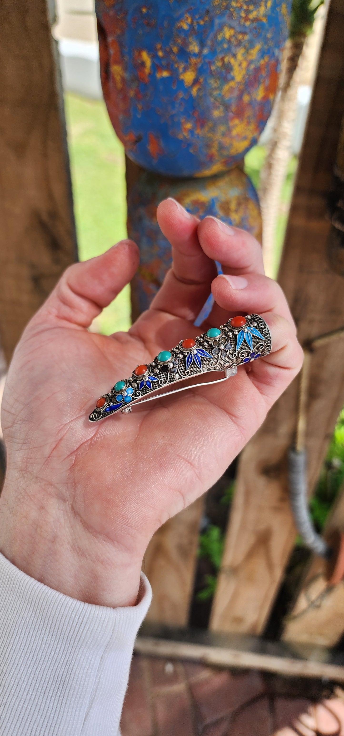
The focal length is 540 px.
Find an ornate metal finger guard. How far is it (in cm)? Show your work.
Location: (189, 364)
Edge pixels: (89, 417), (267, 327)
Apparent span = √((267 − 89)² + (417 − 327)²) = 199 px
Physical span ≈ 7.0 cm
Distance from the camera = focal length × physical span / apparent span = 540 × 7.0 / 199 = 19.0 cm
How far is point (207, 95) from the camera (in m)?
0.173
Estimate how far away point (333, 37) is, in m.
0.203
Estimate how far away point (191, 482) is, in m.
0.197
